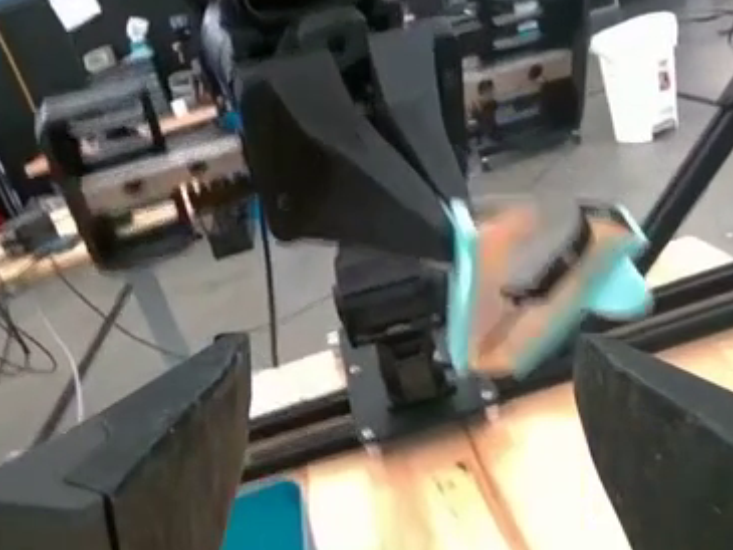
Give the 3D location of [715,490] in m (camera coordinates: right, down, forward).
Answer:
(0.038, 0.024, 0.071)

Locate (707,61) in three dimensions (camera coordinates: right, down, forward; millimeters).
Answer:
(2054, -1288, 3865)

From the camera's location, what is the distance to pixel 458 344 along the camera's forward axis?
16.7 cm

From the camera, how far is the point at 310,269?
9.595 feet

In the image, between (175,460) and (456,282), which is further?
(456,282)

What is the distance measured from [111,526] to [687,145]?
3.62 m

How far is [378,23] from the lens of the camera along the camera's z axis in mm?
208

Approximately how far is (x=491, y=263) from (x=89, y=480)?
106 mm

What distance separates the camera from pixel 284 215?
0.20m

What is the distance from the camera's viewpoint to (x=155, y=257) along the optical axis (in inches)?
8.53

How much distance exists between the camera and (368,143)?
6.69 inches

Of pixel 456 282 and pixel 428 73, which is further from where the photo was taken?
pixel 428 73

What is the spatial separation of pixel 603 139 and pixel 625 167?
0.49 metres

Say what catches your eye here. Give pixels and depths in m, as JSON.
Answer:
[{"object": "remover", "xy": [555, 271], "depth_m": 0.154}]

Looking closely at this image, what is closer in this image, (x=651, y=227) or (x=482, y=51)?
(x=482, y=51)

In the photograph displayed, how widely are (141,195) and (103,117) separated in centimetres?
2.5

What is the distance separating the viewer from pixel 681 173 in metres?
0.52

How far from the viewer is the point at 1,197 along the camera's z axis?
12.807 ft
